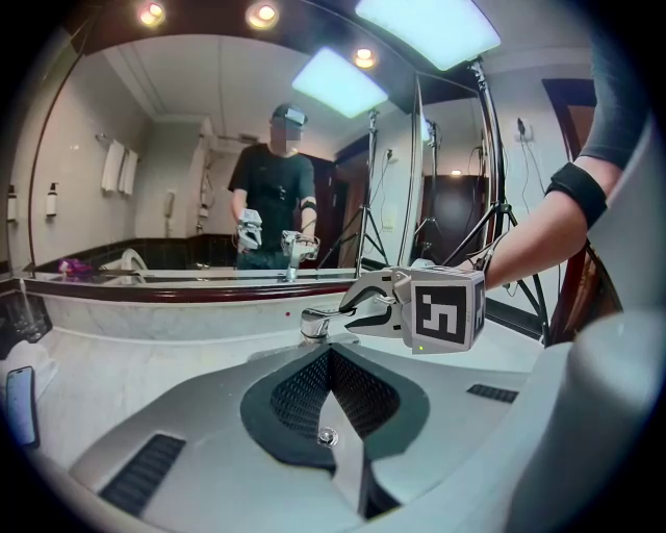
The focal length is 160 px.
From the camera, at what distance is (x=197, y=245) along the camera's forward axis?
5.113 feet

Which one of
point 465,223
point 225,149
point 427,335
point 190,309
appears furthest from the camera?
point 225,149

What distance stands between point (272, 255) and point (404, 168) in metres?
1.051

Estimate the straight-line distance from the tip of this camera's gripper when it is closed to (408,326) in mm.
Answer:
109

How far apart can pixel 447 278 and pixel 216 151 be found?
93.41 inches

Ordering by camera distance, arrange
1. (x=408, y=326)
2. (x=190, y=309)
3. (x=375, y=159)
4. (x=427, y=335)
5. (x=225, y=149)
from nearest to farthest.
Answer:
(x=427, y=335) < (x=408, y=326) < (x=190, y=309) < (x=375, y=159) < (x=225, y=149)

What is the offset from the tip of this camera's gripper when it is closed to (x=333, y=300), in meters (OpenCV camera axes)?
(0.000, 0.048, 0.324)

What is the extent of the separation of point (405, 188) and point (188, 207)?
1.941 metres

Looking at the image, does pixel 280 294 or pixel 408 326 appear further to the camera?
pixel 280 294

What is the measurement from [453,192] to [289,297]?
967mm

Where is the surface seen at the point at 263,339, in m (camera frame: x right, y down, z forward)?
(-0.161, 0.182, 0.340)

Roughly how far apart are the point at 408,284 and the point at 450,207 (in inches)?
34.13

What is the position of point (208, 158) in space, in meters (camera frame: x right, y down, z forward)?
(-1.498, -1.300, 1.418)

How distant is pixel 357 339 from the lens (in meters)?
0.386

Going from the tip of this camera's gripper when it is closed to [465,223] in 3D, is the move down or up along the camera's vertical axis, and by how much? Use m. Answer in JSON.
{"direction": "up", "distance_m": 0.273}

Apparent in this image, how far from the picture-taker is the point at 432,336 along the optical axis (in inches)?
5.06

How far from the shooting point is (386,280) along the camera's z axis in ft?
0.681

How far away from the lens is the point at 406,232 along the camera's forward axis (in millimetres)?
903

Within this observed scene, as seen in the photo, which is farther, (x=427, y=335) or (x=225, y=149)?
(x=225, y=149)

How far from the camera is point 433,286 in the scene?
0.427ft

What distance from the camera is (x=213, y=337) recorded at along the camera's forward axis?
293 millimetres

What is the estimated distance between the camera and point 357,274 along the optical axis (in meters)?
0.630

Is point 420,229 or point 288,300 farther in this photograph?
point 420,229

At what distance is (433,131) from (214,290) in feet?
4.179

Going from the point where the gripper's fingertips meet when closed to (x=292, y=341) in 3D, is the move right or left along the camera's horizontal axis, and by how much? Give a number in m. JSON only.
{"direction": "left", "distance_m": 0.099}

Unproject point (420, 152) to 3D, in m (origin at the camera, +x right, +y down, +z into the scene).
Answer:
(0.550, -0.684, 0.760)

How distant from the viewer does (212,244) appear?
176.2cm
